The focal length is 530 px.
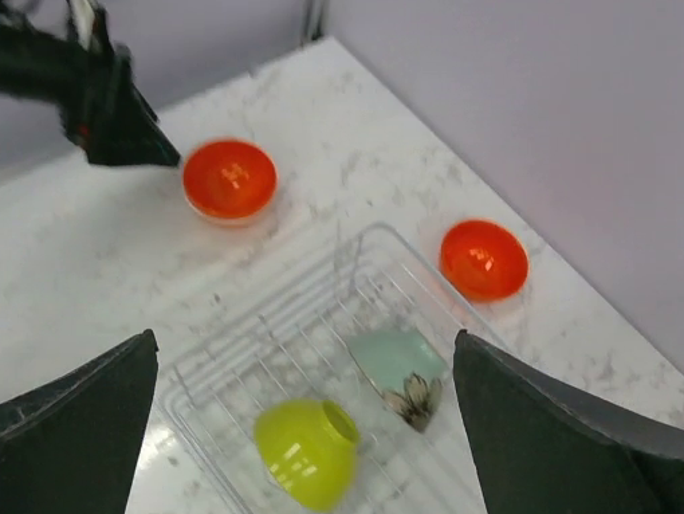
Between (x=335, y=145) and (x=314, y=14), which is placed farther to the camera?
(x=314, y=14)

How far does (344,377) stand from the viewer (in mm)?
607

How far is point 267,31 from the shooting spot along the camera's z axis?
2.806 feet

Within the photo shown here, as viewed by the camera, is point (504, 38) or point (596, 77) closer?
point (596, 77)

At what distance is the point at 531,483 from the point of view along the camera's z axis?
9.9 centimetres

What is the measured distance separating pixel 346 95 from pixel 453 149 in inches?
7.27

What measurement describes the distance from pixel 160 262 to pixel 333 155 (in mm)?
291

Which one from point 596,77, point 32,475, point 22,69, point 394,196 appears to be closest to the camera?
point 32,475

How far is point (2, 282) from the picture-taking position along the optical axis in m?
0.59

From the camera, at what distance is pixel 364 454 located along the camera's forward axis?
569 millimetres

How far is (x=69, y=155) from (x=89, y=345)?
0.28 metres

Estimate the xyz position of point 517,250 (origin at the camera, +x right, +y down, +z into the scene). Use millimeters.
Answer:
(218, -8, 671)

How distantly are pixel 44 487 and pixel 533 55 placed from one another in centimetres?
67.5

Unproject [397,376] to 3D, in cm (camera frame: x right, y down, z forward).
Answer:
(5.1, 11.1, 48.7)

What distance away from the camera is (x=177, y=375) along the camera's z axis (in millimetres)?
571

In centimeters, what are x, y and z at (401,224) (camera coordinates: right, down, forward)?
(8.0, -4.4, 72.5)

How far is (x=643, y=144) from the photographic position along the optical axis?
0.59 meters

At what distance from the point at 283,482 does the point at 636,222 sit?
503 mm

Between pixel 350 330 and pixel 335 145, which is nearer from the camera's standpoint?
pixel 350 330

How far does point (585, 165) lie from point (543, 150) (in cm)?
5.6

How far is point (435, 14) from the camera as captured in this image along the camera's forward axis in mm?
714

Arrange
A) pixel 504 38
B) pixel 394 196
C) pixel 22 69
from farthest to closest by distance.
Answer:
pixel 394 196, pixel 504 38, pixel 22 69

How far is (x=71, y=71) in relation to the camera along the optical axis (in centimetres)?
41.4
